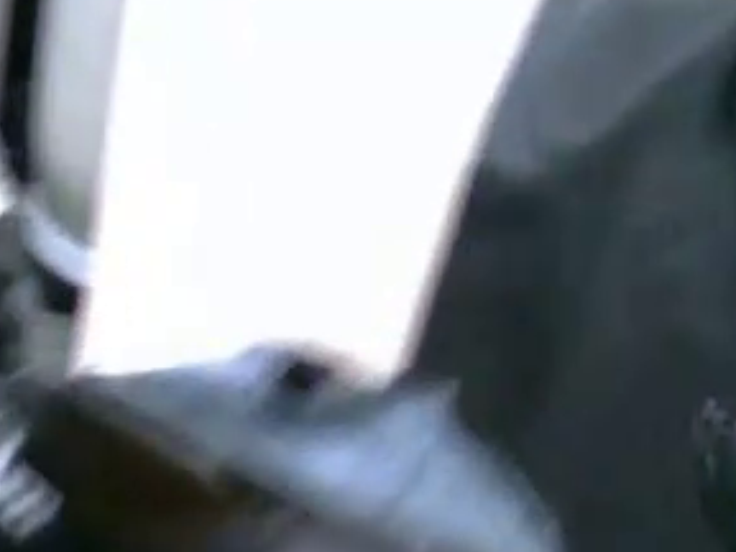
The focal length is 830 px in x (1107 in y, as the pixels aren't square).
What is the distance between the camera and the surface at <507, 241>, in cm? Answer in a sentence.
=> Seen from the camera, the surface at <507, 241> lies at a depth of 49.0 cm.
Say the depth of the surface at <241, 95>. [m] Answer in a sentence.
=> The estimated depth of the surface at <241, 95> from the camera is 0.727 m.
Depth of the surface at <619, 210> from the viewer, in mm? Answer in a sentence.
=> The camera is separated from the surface at <619, 210> by 468 mm.
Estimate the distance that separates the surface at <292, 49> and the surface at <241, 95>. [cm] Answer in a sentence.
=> The actual distance between the surface at <292, 49> and the surface at <241, 95> is close to 6.4 cm.
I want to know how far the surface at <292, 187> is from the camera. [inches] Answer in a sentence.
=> Measured from the camera, the surface at <292, 187> is 27.2 in away.
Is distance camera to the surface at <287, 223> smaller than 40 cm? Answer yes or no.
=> no
